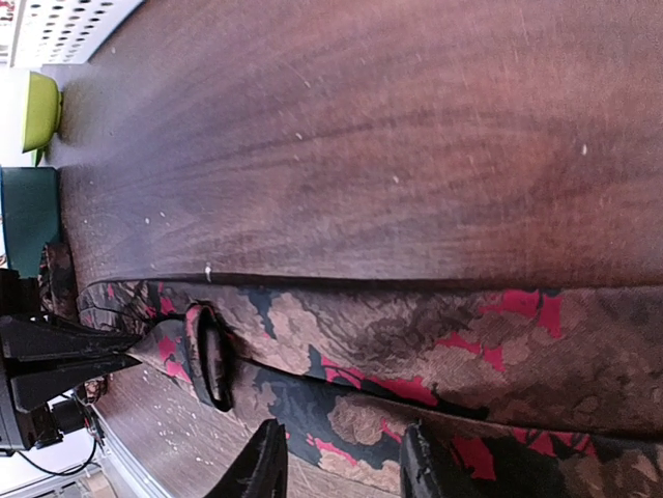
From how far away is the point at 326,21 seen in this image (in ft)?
0.307

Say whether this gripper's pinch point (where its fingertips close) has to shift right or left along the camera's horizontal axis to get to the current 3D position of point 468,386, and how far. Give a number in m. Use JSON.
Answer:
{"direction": "right", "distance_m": 0.032}

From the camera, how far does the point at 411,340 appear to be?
0.290 ft

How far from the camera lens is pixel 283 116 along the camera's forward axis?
10.9 cm

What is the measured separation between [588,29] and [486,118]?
0.034m

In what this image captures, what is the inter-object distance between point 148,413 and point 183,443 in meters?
0.061

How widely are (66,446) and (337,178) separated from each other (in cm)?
99.8

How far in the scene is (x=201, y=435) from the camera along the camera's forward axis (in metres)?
0.186

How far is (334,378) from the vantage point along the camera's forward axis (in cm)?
10.7

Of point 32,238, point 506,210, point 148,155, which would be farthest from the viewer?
point 32,238

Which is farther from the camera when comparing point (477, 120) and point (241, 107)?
point (241, 107)

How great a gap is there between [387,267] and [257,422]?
87mm

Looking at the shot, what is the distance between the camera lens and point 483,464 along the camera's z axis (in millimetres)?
76

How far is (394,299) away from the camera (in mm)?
90

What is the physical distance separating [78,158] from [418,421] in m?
0.365

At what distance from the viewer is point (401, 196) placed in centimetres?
8.9

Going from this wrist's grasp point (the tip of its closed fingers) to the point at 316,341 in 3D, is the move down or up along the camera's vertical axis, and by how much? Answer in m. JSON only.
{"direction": "up", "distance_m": 0.024}

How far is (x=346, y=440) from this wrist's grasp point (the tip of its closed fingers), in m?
0.011

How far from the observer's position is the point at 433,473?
6.1cm

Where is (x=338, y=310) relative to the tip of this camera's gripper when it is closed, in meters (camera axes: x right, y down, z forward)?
(-0.001, -0.036, 0.008)

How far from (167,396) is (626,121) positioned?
267mm

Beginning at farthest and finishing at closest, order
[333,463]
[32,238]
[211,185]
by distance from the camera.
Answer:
[32,238], [211,185], [333,463]

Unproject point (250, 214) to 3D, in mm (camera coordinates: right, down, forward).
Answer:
(-31, -12, 124)

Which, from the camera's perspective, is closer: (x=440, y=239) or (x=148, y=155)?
(x=440, y=239)

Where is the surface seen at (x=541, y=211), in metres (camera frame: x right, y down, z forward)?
(0.045, -0.008, 0.069)

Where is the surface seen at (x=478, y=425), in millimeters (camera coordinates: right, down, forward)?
(36, 46, 78)

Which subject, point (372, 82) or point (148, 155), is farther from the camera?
point (148, 155)
